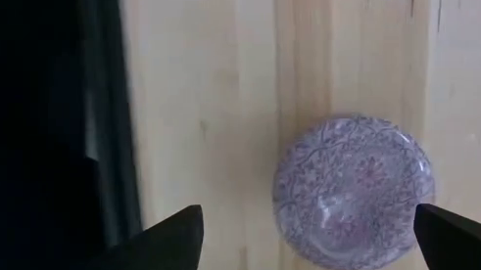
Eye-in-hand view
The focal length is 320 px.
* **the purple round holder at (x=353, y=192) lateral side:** Right
